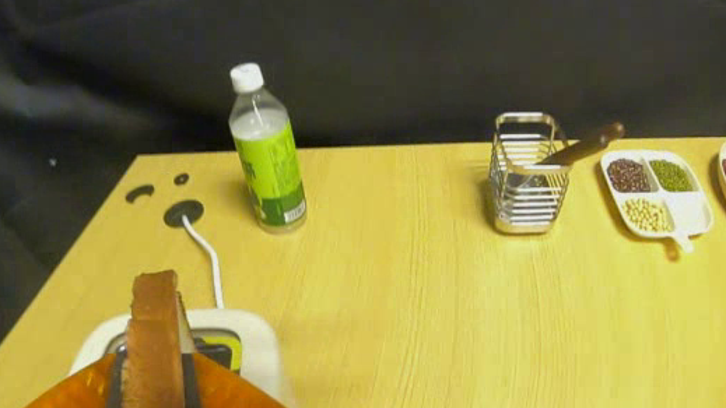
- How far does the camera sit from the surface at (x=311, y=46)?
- Depth: 57.0 cm.
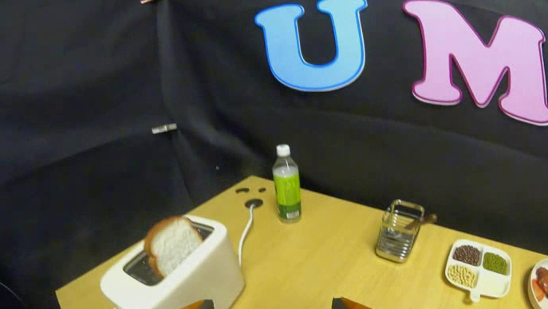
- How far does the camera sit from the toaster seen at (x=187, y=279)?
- Depth: 28.5 cm.
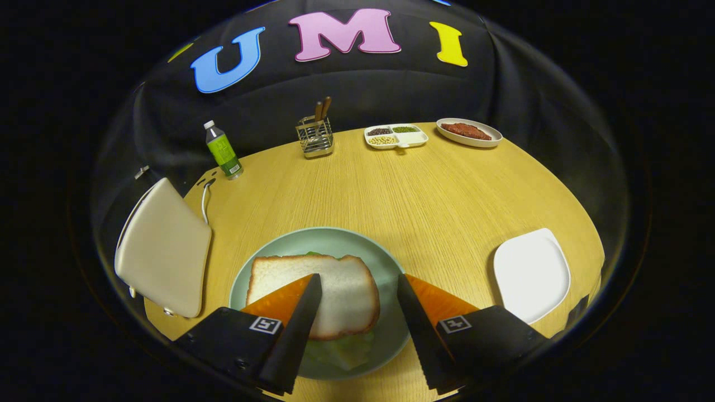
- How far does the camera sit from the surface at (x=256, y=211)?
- Depth: 31.0 cm.
